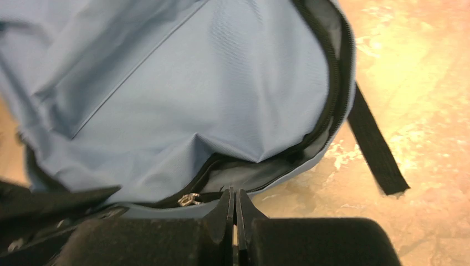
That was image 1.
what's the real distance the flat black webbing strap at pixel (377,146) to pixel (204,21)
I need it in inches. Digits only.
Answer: 8.5
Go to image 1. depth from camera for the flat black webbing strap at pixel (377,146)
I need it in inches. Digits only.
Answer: 9.8
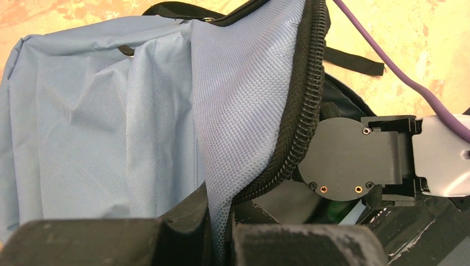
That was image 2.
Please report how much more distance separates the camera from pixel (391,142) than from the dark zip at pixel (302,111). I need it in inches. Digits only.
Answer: 2.7
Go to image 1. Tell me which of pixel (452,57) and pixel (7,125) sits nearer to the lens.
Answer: pixel (452,57)
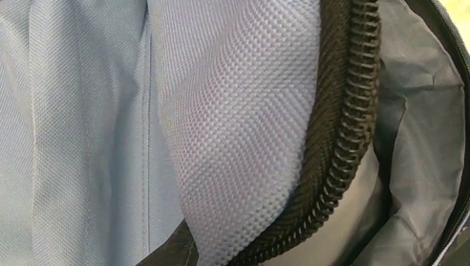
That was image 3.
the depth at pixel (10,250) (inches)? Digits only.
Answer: 11.0
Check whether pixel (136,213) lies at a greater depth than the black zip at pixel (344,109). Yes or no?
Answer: Yes.
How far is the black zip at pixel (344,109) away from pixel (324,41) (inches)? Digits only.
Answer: 0.6
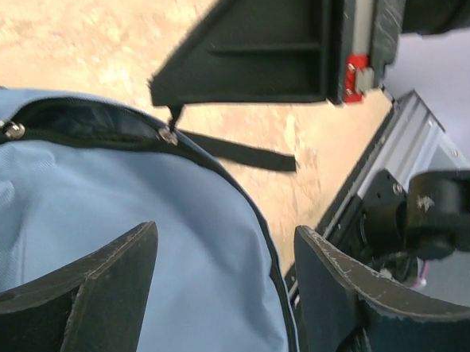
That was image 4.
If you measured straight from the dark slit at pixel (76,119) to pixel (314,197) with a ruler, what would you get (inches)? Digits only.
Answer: 11.8
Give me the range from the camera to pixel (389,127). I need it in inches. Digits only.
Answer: 21.6
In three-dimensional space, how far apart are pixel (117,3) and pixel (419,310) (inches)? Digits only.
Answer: 16.5
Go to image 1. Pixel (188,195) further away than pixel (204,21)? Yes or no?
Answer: No.
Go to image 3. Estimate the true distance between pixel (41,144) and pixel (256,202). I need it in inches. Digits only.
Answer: 8.4
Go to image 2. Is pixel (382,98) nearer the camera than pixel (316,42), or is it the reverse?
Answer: pixel (316,42)
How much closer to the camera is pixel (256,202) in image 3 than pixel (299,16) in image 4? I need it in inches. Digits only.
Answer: 2.0
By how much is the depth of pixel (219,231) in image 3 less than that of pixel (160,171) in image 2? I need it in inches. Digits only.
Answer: 7.0
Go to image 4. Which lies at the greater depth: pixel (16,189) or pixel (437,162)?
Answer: pixel (437,162)
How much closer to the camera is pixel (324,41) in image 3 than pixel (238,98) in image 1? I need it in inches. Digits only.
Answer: 5.1
